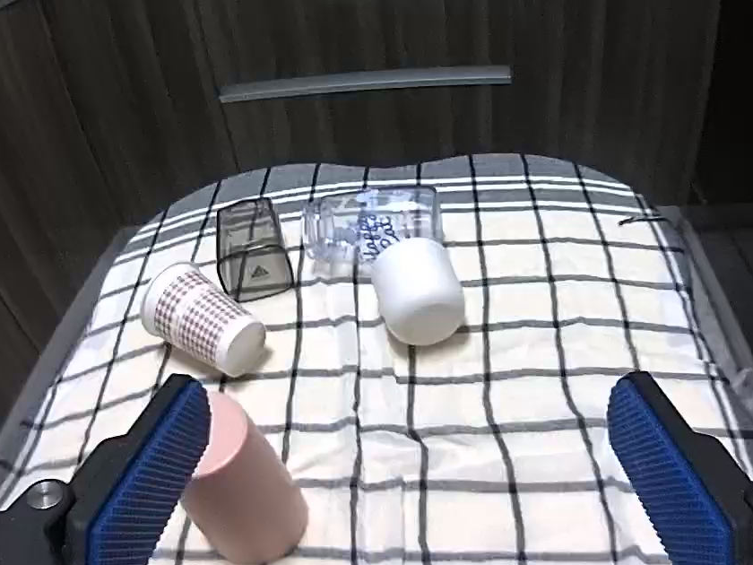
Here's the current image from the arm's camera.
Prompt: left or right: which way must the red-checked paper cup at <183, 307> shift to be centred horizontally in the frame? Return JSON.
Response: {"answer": "right"}

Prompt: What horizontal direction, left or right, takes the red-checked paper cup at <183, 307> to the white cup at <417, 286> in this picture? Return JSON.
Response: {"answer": "right"}

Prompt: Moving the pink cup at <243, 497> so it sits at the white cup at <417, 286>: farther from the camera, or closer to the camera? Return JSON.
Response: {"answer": "farther"}

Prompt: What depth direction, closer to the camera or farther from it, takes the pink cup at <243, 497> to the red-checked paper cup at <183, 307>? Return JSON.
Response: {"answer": "farther"}

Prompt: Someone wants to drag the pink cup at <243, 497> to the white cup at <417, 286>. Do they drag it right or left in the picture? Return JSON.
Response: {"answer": "right"}

